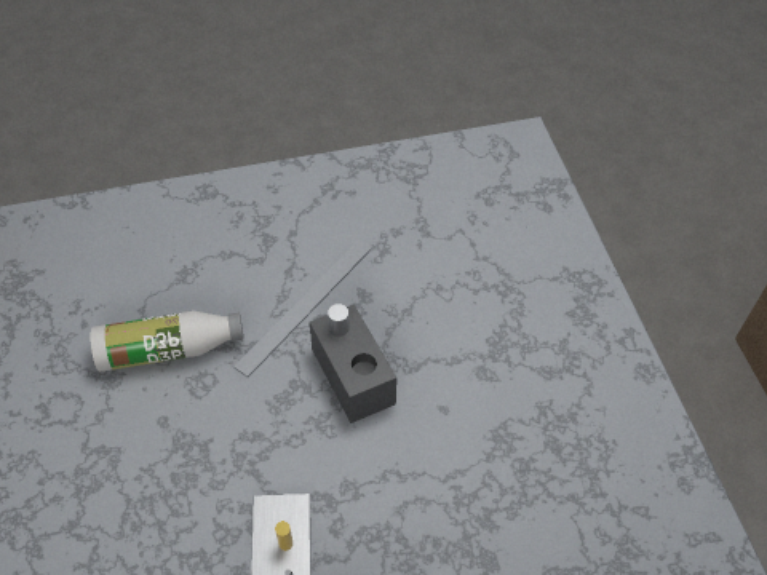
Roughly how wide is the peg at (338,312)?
around 21 millimeters

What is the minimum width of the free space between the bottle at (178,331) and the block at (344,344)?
around 73 millimeters

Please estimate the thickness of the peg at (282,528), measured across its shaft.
around 14 millimeters

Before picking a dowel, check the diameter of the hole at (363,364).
around 26 millimeters

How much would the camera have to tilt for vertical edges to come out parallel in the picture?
around 53 degrees

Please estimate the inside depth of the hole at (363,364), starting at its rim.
around 16 millimeters

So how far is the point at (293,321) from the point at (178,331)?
around 131 millimeters

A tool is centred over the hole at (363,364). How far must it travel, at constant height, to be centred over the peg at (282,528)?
around 184 millimeters

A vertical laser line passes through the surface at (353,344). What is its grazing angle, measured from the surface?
around 90 degrees

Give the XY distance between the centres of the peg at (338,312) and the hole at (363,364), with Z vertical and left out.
around 51 millimeters

